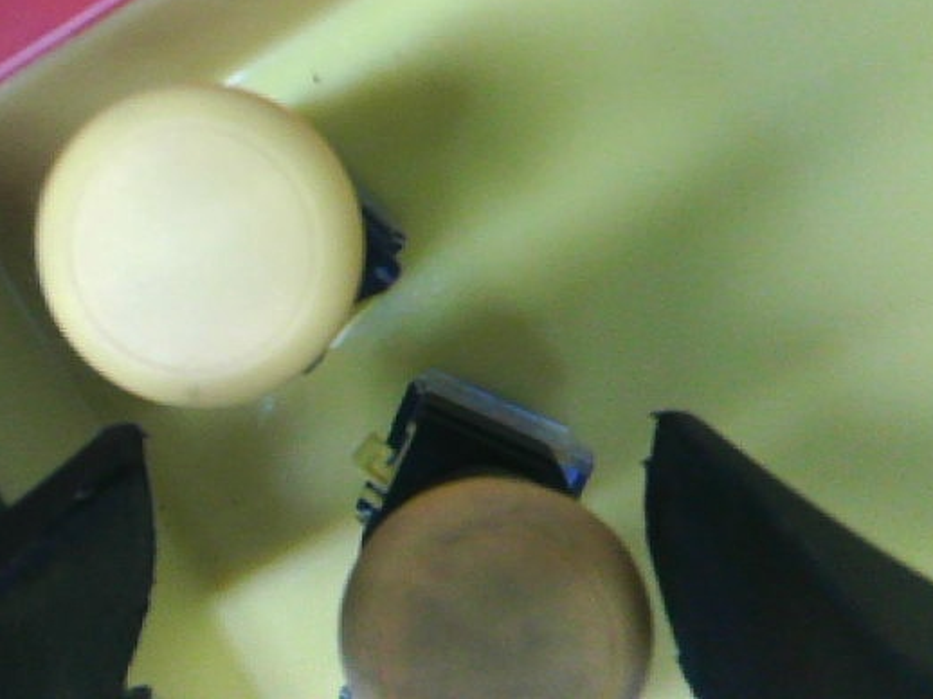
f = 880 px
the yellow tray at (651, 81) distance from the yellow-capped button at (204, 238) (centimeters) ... 11.0
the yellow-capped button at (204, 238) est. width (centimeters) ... 3.9
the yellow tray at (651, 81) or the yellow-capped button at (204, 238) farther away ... yellow tray
